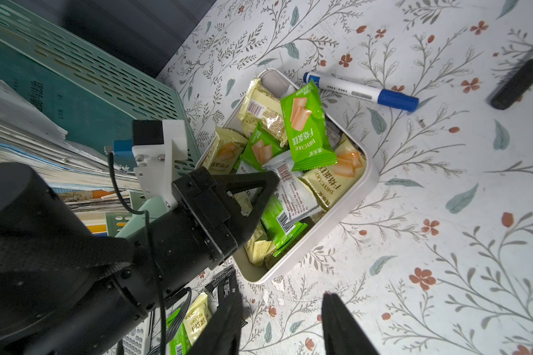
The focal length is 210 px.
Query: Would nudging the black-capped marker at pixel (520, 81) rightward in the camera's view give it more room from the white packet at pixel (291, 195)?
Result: yes
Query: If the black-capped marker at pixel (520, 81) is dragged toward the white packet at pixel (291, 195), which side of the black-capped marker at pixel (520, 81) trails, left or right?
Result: right
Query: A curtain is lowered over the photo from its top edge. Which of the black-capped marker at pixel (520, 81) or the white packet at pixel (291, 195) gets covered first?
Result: the black-capped marker
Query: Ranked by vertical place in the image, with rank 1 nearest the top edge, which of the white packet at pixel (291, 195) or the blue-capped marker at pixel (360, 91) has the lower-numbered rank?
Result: the blue-capped marker
